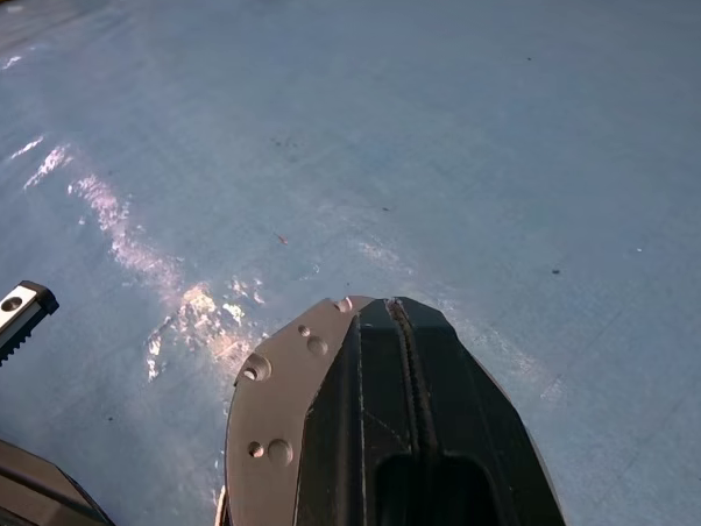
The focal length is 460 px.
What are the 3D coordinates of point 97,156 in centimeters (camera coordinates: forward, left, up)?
(33.0, 18.6, 7.8)

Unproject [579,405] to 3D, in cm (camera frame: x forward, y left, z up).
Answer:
(19.3, -9.6, -6.0)

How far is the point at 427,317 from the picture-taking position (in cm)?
8.5

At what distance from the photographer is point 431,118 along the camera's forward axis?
1.034 feet

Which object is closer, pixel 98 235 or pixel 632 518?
pixel 632 518

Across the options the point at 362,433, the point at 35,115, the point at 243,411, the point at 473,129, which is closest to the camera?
the point at 362,433

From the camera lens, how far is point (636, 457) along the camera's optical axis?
17.9 centimetres

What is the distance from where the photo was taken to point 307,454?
0.065m

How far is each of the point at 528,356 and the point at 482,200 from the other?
0.315 ft

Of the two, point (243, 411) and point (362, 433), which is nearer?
point (362, 433)

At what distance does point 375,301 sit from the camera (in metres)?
0.095

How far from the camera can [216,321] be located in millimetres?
228

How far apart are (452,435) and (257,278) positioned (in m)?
0.192

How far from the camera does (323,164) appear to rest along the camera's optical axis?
29.7 cm

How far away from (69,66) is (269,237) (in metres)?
0.334

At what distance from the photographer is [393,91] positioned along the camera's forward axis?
34.0 cm

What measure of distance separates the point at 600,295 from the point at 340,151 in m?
0.174

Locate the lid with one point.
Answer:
[276, 390]
